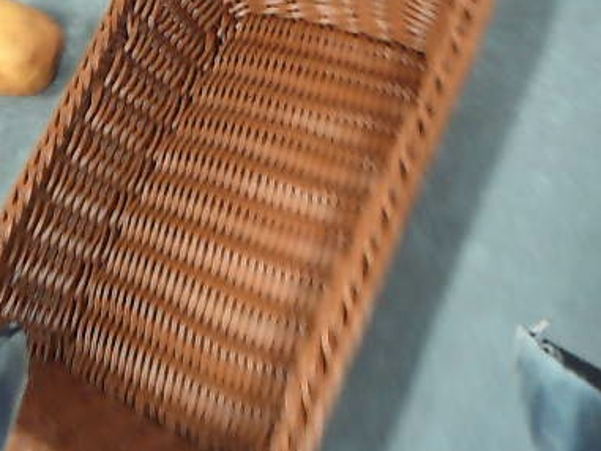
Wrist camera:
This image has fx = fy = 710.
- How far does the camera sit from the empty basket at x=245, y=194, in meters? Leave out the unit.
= 0.373
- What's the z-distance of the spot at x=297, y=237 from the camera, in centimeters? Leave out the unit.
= 35.7
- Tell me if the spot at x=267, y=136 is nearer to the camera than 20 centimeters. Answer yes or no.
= no
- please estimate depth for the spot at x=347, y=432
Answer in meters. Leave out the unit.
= 0.330
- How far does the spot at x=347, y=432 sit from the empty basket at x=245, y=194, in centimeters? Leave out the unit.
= 13.0
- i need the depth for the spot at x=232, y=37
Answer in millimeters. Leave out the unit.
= 410
